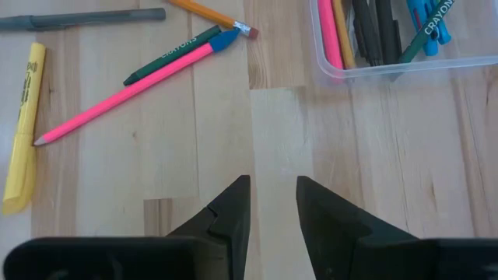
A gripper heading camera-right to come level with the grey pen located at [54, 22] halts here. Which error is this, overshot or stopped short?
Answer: Overshot
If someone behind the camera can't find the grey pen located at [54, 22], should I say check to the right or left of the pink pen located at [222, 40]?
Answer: Left
